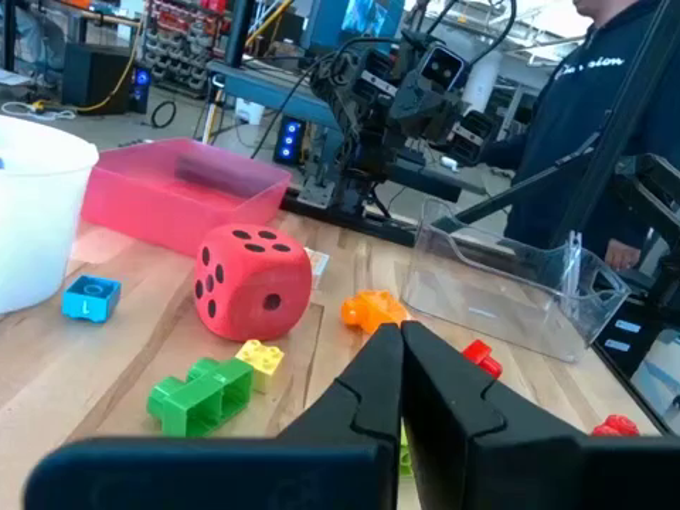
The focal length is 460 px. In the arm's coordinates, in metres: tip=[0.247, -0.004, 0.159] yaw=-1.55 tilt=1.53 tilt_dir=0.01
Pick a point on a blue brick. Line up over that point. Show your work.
Blue brick: pixel (92, 292)
Going straight down, the gripper lands: below the image
Gap right in the image ≈ -0.183 m
Gap up in the image ≈ 0.226 m
Image right, in the arm's axes = (cos(yaw), sin(yaw)) = (cos(-1.55), sin(-1.55)) = (0.021, -1.000)
Image up, in the arm's axes = (-sin(yaw), cos(yaw)) = (1.000, 0.021)
Move = gap right × image right + gap up × image up = -0.183 × (0.021, -1.000) + 0.226 × (1.000, 0.021) = (0.222, 0.188) m
Goal = tip + move = (0.247, -0.004) + (0.222, 0.188) = (0.469, 0.184) m
Distance to move = √(0.222² + 0.188²) = 0.291 m
Already lined up (within 0.02 m)? 0.291 ≥ 0.02, so no
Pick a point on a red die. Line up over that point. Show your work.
Red die: pixel (252, 267)
Going straight down, the gripper lands: below the image
Gap right in the image ≈ -0.068 m
Gap up in the image ≈ 0.241 m
Image right, in the arm's axes = (cos(yaw), sin(yaw)) = (cos(-1.55), sin(-1.55)) = (0.021, -1.000)
Image up, in the arm's axes = (-sin(yaw), cos(yaw)) = (1.000, 0.021)
Move = gap right × image right + gap up × image up = -0.068 × (0.021, -1.000) + 0.241 × (1.000, 0.021) = (0.240, 0.073) m
Goal = tip + move = (0.247, -0.004) + (0.240, 0.073) = (0.487, 0.069) m
Distance to move = √(0.240² + 0.073²) = 0.251 m
Already lined up (within 0.02 m)? 0.251 ≥ 0.02, so no
